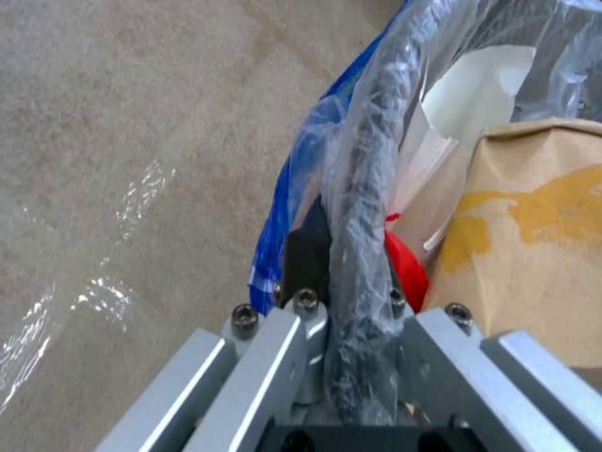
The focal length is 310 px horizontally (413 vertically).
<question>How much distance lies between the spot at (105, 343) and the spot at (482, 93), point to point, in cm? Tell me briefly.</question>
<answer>46.2 cm or so.</answer>
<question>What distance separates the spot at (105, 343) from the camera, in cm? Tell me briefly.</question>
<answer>Looks like 40.4 cm.</answer>
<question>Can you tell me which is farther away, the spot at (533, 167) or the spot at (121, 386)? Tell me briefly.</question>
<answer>The spot at (121, 386), by depth.</answer>
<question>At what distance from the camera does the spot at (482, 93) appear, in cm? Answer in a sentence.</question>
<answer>It's about 14.1 cm away.</answer>
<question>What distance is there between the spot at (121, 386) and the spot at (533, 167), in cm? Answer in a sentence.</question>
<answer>It comes to 46.0 cm.</answer>
